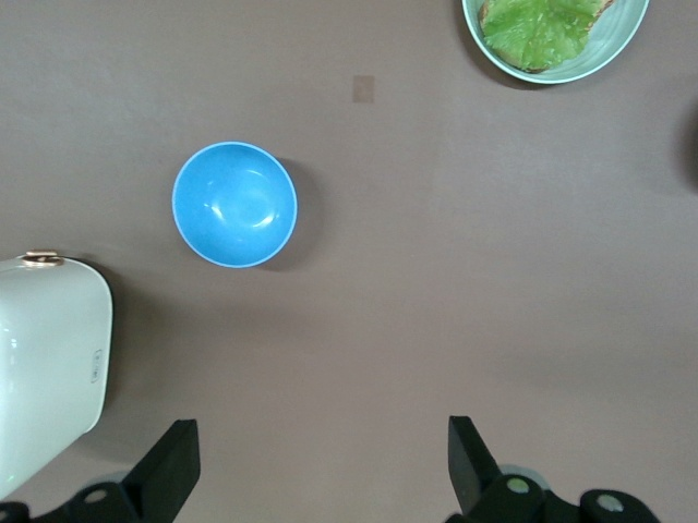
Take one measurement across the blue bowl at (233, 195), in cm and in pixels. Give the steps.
Physical span ≈ 13.4 cm
Opposite edges: (235, 142), (235, 267)
Span in the image = 267 − 142 = 125 px
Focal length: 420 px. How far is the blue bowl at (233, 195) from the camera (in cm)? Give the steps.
Depth = focal length × physical span / span in the image = 420 × 13.4 / 125 = 45.0 cm
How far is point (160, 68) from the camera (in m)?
0.48
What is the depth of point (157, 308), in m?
0.53
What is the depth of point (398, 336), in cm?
53.3
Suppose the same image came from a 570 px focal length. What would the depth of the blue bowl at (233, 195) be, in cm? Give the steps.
Depth = focal length × physical span / span in the image = 570 × 13.4 / 125 = 61.1 cm
